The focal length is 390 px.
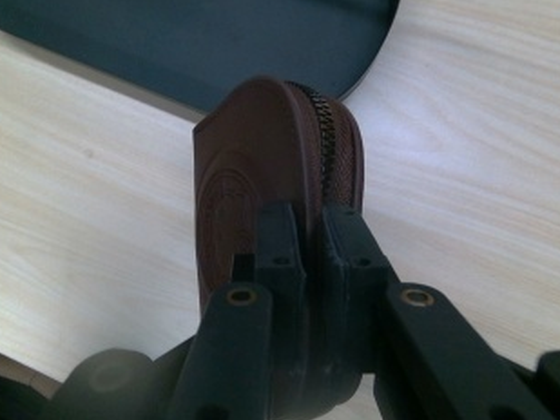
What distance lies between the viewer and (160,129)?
248mm

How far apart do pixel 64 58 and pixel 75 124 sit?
1.68 inches

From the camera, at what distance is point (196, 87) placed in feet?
0.799

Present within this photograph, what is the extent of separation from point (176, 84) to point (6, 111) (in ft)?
0.387

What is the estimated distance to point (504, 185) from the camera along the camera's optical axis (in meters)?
0.238

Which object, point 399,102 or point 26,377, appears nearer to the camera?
point 399,102

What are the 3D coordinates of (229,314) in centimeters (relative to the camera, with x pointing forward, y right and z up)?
(6.7, -0.9, -1.8)

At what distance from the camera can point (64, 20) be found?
0.248 m

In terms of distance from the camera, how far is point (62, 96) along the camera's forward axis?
25.1 centimetres

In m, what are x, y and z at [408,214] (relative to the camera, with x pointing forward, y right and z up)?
(0.242, 0.078, -0.003)

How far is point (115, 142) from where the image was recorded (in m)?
0.250

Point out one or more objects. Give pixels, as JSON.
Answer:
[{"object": "brown zip pouch", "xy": [276, 163]}]

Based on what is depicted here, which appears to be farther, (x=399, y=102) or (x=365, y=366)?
(x=399, y=102)

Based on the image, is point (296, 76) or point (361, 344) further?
point (296, 76)

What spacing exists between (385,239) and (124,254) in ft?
0.548

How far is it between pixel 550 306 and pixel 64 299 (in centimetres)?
30.8

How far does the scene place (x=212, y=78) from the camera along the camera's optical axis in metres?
0.243

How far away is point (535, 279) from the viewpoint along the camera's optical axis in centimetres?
24.1
